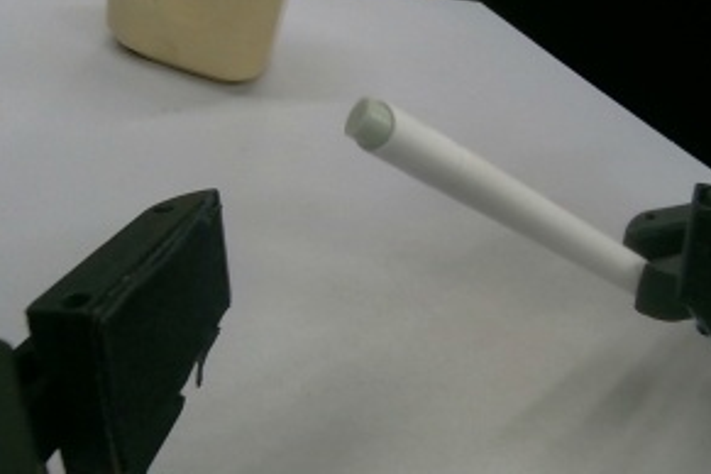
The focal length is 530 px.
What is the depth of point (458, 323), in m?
0.219
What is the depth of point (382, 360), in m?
0.191
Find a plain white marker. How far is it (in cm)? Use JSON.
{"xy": [389, 133], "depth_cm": 12.6}
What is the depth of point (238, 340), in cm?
17.6
